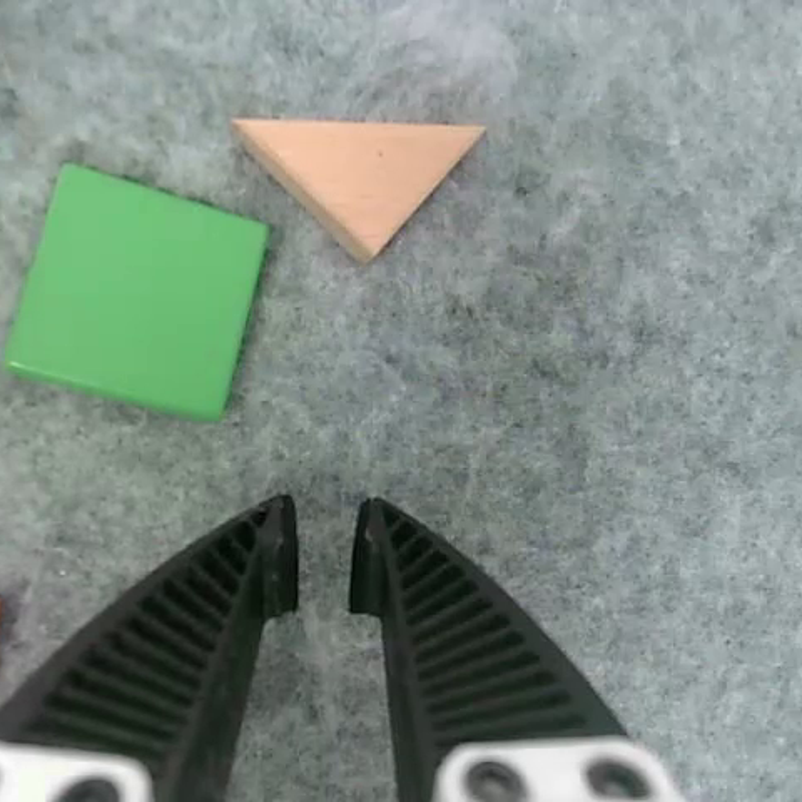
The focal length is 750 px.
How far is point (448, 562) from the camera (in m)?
0.107
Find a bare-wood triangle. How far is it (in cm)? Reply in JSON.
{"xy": [360, 167], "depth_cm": 13.3}
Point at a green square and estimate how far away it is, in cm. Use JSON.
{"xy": [136, 293], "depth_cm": 12.0}
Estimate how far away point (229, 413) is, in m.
0.131
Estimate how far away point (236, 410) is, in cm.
13.1
